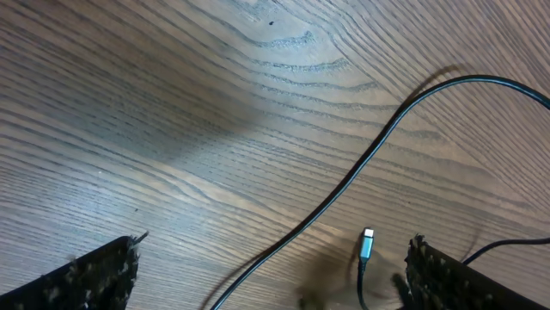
Relative to the camera, point <483, 151> sits at a depth of 259 mm.
From the viewpoint, point <479, 213> is farther than point <328, 195> by approximately 64 mm.
Point <478, 204> has a depth from the camera of 292 mm.
Measured from the camera, point <412, 134> is 229 mm away.
The camera sees point <234, 191> at a depth of 210 mm.
From the lens, point <97, 164> is about 176 mm away.
distance from point <479, 213> to point <478, 204> is roughly 14 mm
